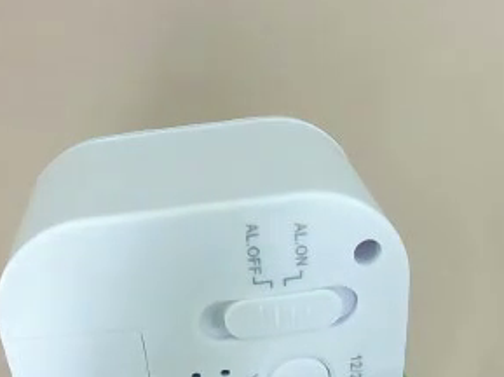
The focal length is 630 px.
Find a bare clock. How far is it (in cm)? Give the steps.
Pixel: (203, 365)
Edges: (9, 364), (405, 348)
Apparent size = sqrt((405 - 9)^2 + (364 - 348)^2) = 396 px
Real size: about 6.8 cm
Distance = focal length * real size / apparent size = 630 * 6.8 / 396 = 10.8 cm
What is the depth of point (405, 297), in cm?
9.9
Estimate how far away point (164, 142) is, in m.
0.120
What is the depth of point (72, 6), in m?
0.357
